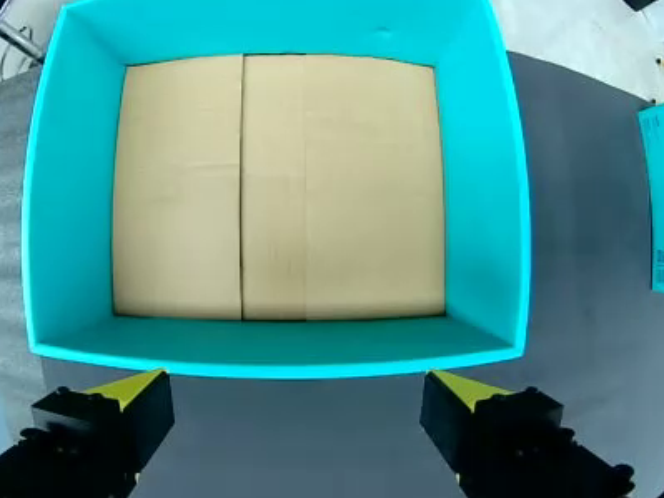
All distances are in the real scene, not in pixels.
**Question:** Pixel (503,25) to pixel (75,65), how far?
**Answer:** 134.1 centimeters

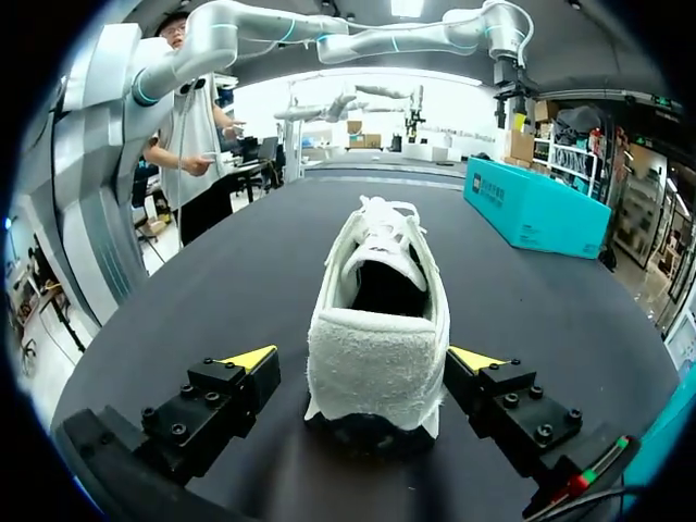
**Question:** Pixel (170,305) to pixel (290,406), how far?
**Answer:** 23.0 centimeters

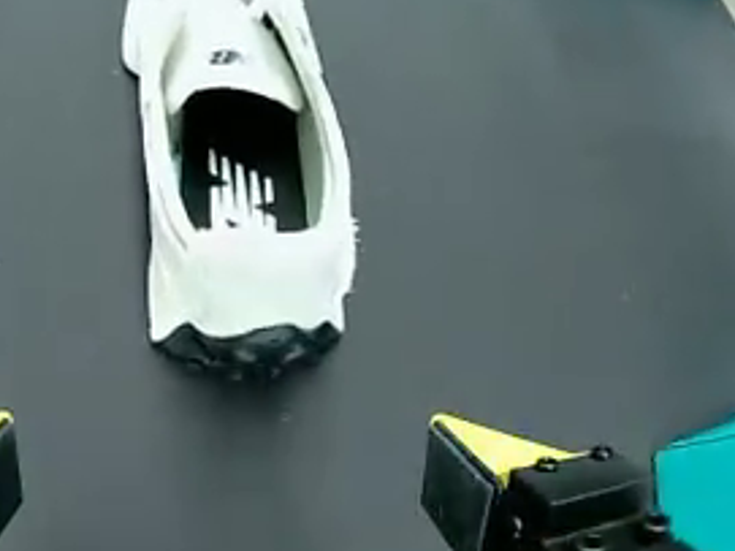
**Question:** Pixel (435,77) to pixel (337,470), how far?
**Answer:** 24.6 centimeters

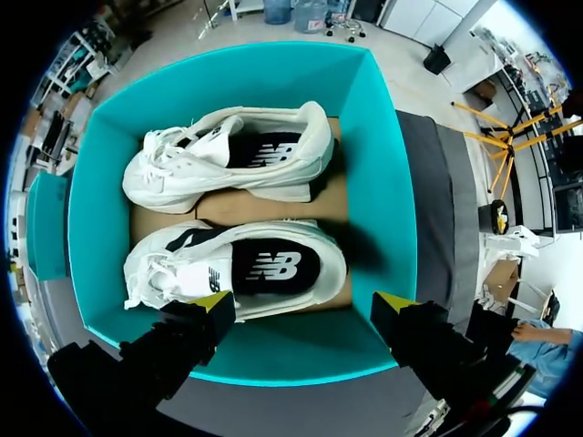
**Question:** Pixel (224,77) to pixel (345,248), how far?
**Answer:** 26.2 centimeters

